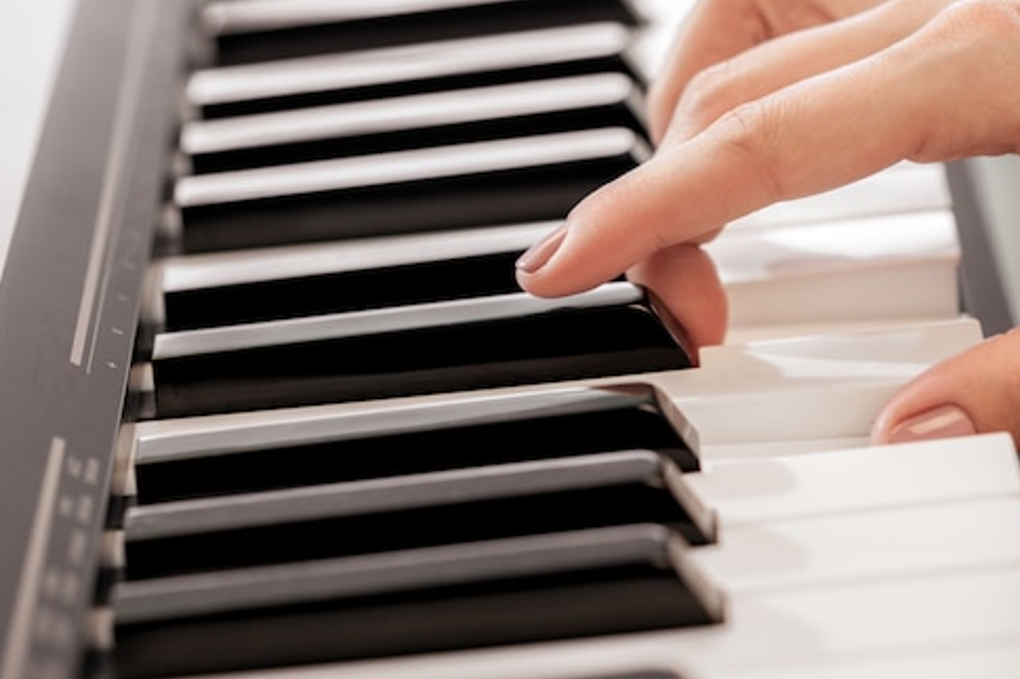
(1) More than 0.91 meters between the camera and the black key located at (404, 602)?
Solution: no
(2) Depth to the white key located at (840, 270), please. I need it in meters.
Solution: Approximately 0.454 meters.
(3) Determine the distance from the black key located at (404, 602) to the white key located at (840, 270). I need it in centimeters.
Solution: About 11.2 centimeters, straight-line.
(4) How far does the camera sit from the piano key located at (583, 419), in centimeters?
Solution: It's roughly 40.6 centimeters from the lens.
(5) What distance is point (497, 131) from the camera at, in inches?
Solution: Estimated at 18.9 inches.
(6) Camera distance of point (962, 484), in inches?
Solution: Roughly 15.4 inches.
